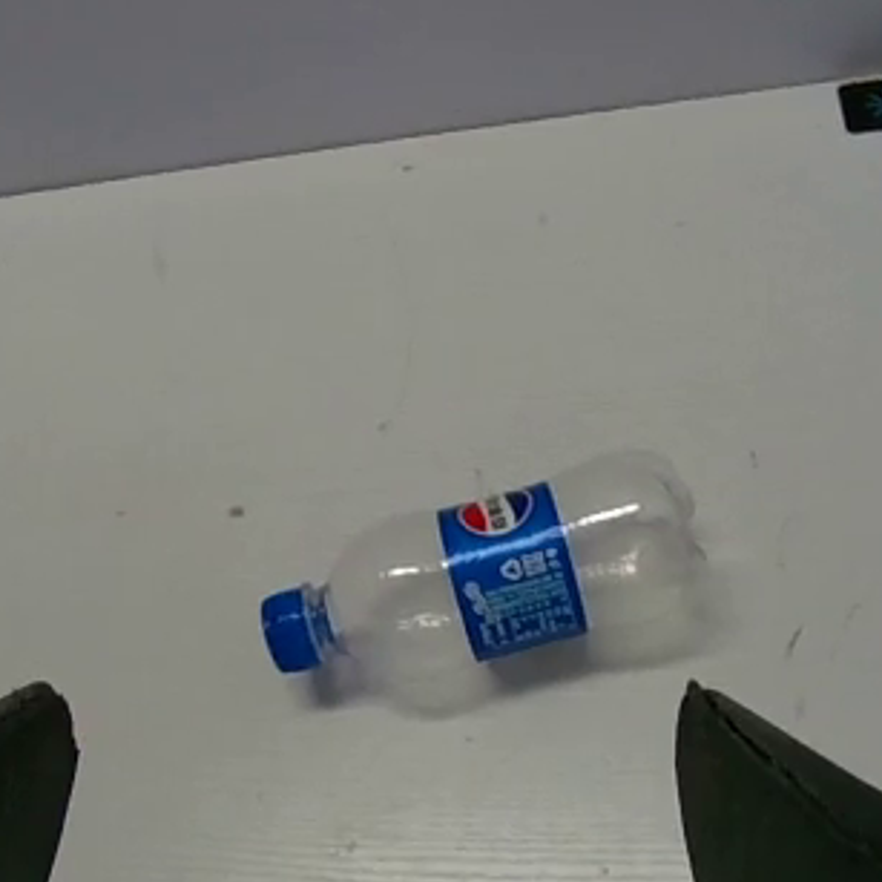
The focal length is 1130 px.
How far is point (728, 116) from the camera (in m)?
0.537
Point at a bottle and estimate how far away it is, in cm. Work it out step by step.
Location: (492, 587)
Edges: (269, 646), (693, 541)
Size in pixels = √((693 − 269)² + (646 − 541)²) = 437 px
True size ≈ 15.7 cm
Distance from the camera = focal length × true size ÷ size in pixels = 1130 × 15.7 ÷ 437 = 40.6 cm
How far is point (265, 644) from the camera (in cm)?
45.6
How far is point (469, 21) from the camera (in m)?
0.519
